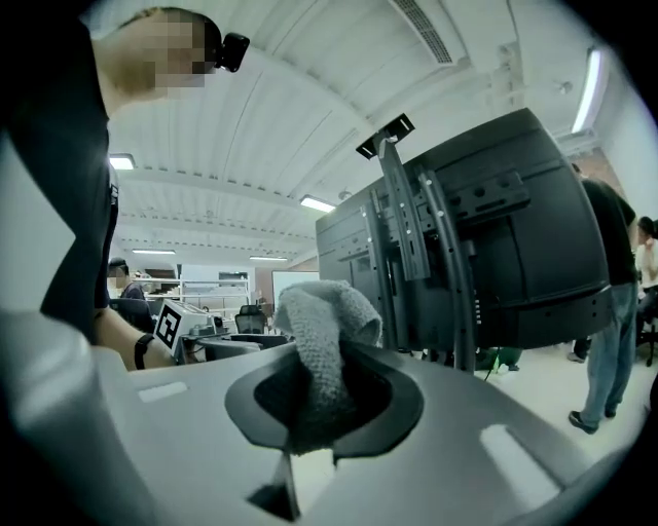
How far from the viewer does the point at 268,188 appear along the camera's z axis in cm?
225.8

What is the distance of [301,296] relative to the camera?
0.098m

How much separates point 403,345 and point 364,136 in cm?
202.6

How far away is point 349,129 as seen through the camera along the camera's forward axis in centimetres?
139.9

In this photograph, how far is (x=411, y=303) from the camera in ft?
1.495

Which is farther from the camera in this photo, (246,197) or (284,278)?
(284,278)

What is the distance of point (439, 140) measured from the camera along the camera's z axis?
137.6 centimetres

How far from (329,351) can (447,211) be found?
397 millimetres

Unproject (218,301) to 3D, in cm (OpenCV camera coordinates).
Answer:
(-324.7, 115.5, 390.3)

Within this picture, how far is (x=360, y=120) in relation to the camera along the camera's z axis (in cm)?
120.4

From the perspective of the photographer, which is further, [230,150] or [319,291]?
[230,150]

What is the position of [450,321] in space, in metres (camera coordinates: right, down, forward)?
(0.340, 0.166, 0.355)

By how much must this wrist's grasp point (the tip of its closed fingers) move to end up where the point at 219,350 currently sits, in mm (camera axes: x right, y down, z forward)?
(-126, 55, 43)

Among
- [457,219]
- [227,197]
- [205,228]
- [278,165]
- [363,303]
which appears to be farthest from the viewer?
[205,228]

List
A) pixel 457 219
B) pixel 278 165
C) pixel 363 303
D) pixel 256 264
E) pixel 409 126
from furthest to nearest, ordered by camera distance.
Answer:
1. pixel 256 264
2. pixel 278 165
3. pixel 409 126
4. pixel 457 219
5. pixel 363 303

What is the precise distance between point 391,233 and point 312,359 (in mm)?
471

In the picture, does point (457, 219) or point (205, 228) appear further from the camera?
point (205, 228)

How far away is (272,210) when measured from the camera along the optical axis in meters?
2.843

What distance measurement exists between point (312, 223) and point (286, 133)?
2.297m

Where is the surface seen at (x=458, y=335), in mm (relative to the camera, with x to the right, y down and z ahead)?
(290, 166, 272)

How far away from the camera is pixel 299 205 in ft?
8.865

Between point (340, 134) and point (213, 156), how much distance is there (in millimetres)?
1568

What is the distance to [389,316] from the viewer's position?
416 mm

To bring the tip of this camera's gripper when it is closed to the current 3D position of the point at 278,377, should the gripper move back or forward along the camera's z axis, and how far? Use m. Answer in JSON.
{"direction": "back", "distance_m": 0.042}

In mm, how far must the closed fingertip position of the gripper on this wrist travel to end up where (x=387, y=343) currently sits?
390

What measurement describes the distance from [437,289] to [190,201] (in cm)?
341.1

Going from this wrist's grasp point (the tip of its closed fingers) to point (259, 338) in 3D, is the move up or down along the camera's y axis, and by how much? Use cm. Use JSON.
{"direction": "down", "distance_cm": 7.3}
